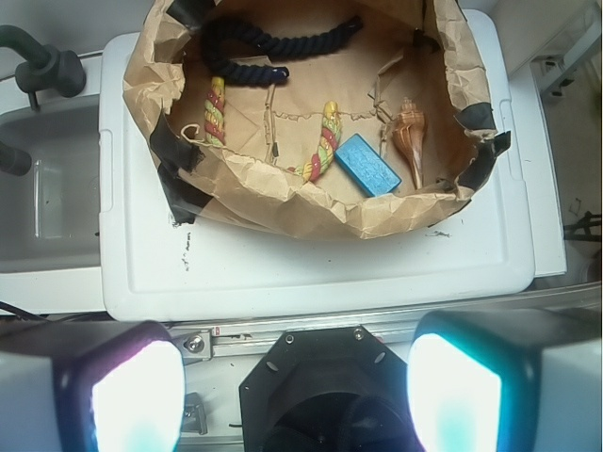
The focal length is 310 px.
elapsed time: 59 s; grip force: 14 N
### depth of the blue block located at (x=367, y=165)
Give it in metres.
The camera is 0.278 meters from the blue block located at (x=367, y=165).

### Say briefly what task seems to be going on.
Picking objects from a paper bag

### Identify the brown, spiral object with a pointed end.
It is a seashell.

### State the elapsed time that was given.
The elapsed time is 59 s.

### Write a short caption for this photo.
Assorted items in an open paper container

